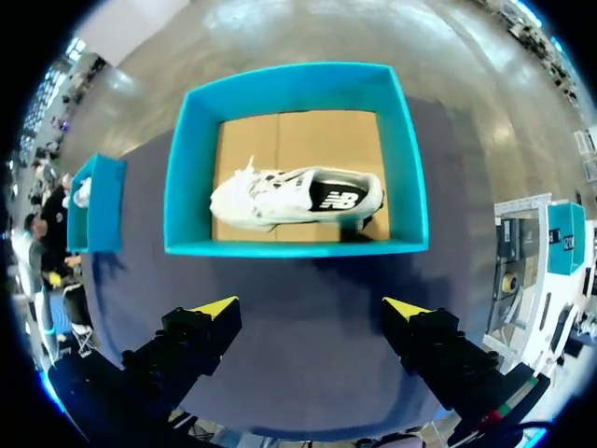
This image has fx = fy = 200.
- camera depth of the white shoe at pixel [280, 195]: 25 cm.
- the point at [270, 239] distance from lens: 37 cm.
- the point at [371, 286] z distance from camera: 35 cm.
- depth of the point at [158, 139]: 40 cm.
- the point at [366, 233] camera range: 35 cm.
